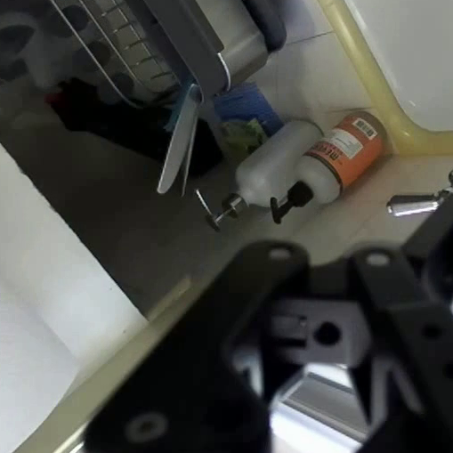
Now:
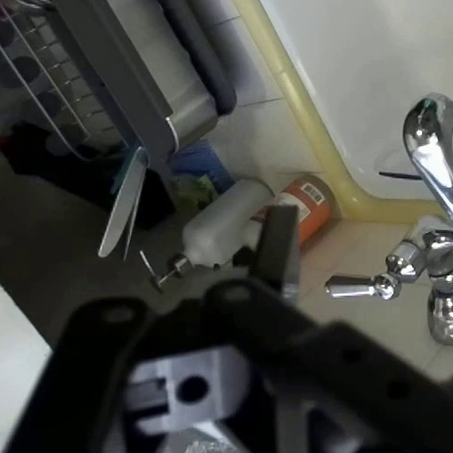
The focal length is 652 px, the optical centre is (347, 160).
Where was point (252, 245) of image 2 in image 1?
[307, 180]
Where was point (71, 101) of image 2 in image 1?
[120, 49]
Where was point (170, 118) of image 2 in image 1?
[221, 54]
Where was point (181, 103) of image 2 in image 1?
[231, 39]
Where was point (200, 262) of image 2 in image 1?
[254, 201]
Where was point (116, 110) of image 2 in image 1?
[168, 47]
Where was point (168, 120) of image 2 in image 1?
[220, 56]
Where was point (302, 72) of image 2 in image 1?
[351, 3]
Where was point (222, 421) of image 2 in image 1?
on the gripper
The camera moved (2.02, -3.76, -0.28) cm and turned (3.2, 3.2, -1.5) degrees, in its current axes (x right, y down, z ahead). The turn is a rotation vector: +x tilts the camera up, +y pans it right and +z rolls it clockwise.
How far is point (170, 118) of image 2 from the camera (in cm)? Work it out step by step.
Match in image 1: (221, 54)
Lens distortion: small
With the camera's turn undone = (221, 54) rotated by (-3.2, -3.2, 1.5) degrees = (186, 86)
Shift in y = 86 - 118 = -32 px
Pixels from centre = 86 - 160 = -74 px
Depth = (focal length × move down - pixels from centre × move ahead) / shift = (652 × (-3.76) - (-74) × (-0.28)) / (-32) = (-2451.52 - 20.72) / (-32) = -2472.24 / (-32) = 77.3 cm
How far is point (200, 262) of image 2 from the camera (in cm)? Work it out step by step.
Match in image 1: (254, 201)
Lens distortion: small
With the camera's turn undone = (254, 201) rotated by (-3.2, -3.2, 1.5) degrees = (214, 235)
Shift in y = 235 - 262 = -27 px
Pixels from centre = 235 - 160 = 75 px
Depth = (focal length × move down - pixels from centre × move ahead) / shift = (652 × (-3.76) - 75 × (-0.28)) / (-27) = (-2451.52 - (-21)) / (-27) = -2430.52 / (-27) = 90.0 cm
